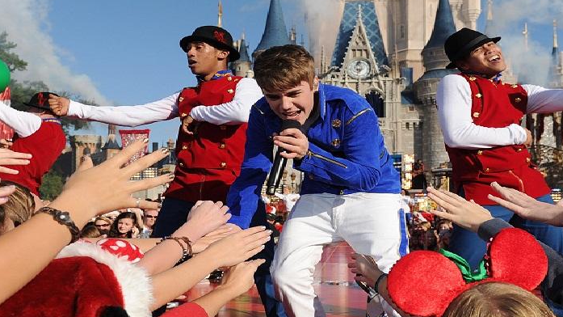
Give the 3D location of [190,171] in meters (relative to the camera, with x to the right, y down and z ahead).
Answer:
(-0.59, 0.09, 4.54)

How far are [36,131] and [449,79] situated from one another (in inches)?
128

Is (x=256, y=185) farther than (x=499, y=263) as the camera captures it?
Yes

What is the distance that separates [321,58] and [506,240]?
76160 millimetres

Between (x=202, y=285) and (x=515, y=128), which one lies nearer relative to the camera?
(x=515, y=128)

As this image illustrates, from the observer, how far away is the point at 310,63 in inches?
143

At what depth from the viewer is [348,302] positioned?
22.3 ft

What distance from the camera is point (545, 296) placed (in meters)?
2.09

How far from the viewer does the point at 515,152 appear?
408 cm

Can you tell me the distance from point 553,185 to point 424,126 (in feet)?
87.6

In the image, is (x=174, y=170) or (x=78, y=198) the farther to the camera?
(x=174, y=170)

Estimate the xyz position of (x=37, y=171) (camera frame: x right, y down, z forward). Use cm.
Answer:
(-191, 10, 550)

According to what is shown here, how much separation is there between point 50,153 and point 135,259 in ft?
11.2

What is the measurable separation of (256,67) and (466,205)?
5.08ft

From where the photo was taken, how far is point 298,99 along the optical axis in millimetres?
3621

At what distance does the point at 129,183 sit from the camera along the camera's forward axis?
1511mm

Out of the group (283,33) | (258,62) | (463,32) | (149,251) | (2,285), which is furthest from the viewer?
(283,33)

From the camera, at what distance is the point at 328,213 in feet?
12.4

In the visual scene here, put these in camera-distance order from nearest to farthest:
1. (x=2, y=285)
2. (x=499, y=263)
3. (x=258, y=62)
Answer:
(x=2, y=285) → (x=499, y=263) → (x=258, y=62)

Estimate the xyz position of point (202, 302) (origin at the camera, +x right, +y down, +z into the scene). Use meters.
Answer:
(-0.25, 0.45, 2.17)

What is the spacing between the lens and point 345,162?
11.8 feet

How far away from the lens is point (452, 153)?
4.24m

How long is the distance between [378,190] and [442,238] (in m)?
9.68
